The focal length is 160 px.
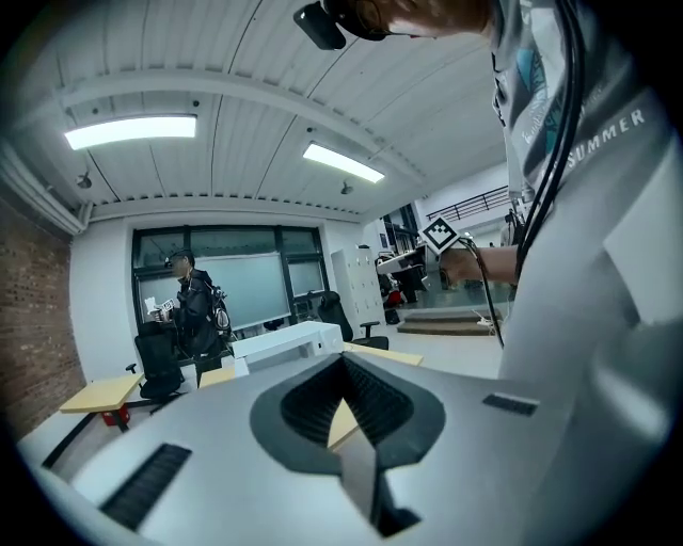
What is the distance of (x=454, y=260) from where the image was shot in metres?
0.33

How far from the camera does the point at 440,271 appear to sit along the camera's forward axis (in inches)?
13.69

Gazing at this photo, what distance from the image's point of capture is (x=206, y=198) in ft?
6.77
